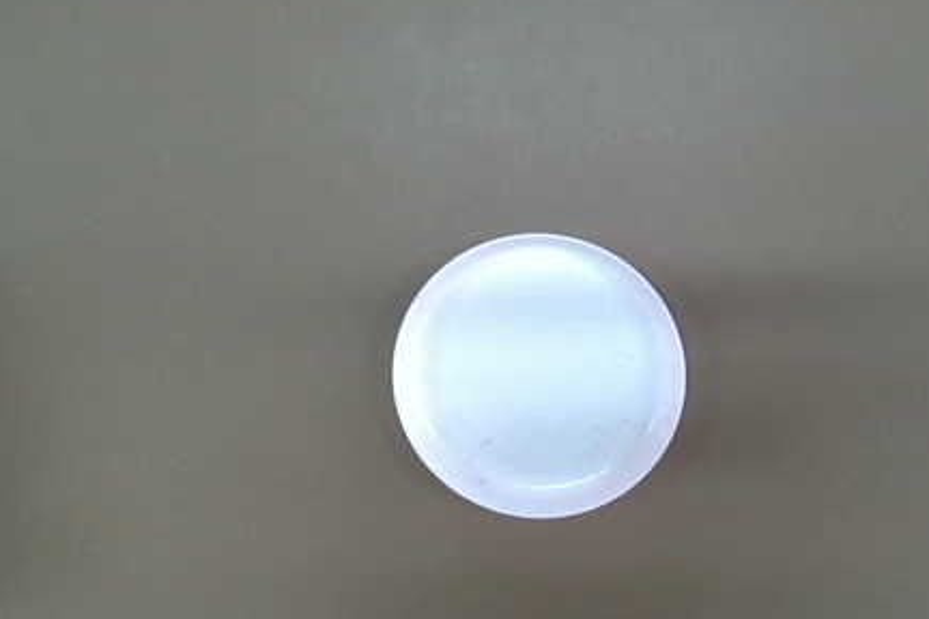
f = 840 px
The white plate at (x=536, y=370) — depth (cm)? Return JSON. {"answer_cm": 53.9}
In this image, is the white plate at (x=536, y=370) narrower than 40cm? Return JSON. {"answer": true}
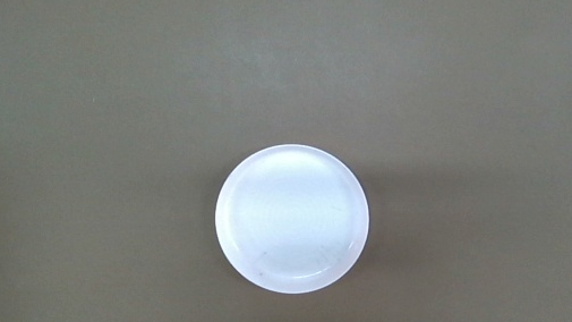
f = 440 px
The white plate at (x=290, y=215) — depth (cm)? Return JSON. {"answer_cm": 54.3}
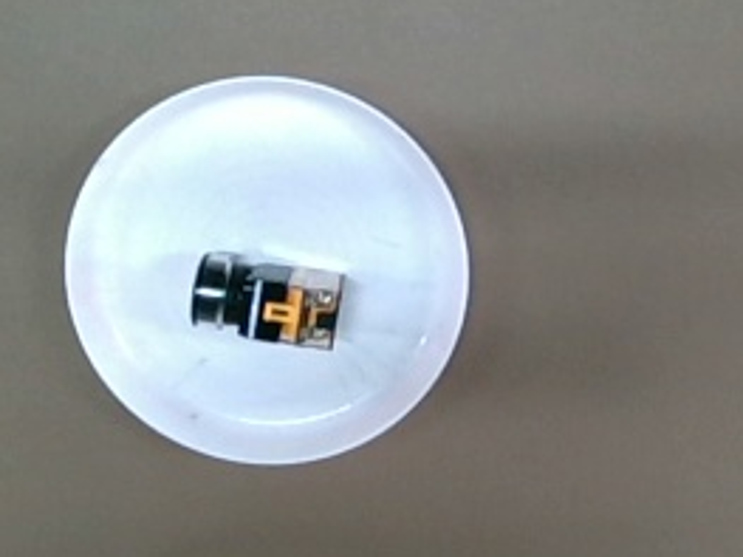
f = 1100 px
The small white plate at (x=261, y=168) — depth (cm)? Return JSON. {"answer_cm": 51.0}
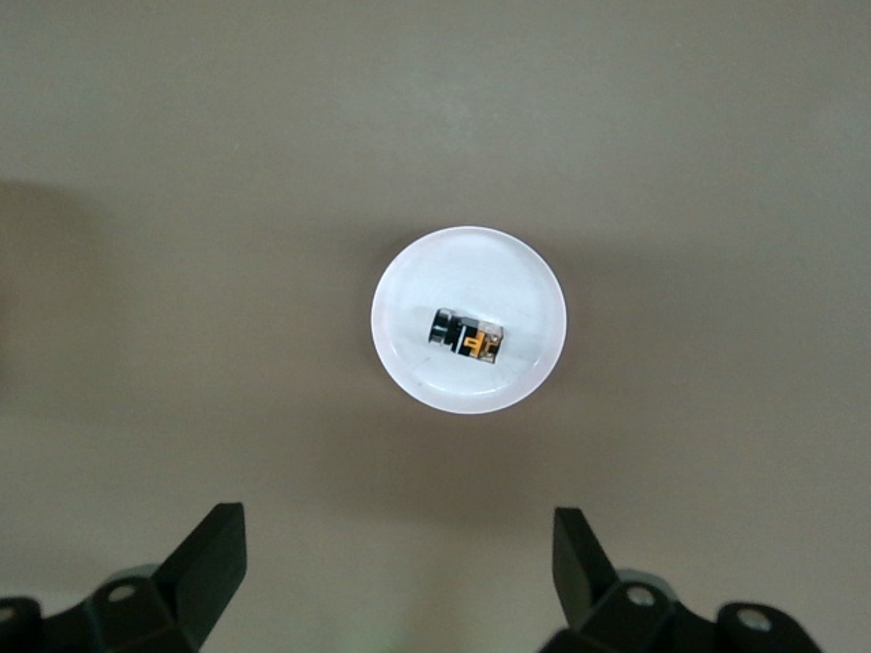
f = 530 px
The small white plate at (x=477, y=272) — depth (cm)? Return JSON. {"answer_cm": 50.0}
